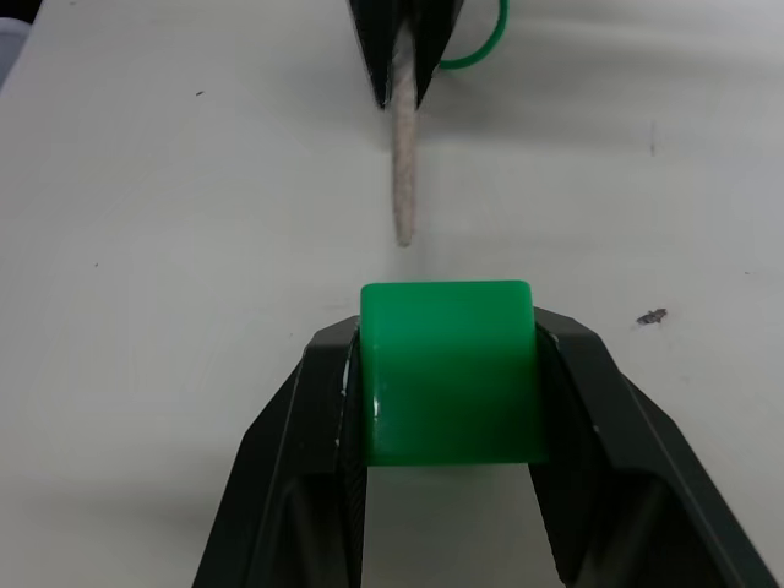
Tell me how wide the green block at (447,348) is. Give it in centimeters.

2.7 centimetres

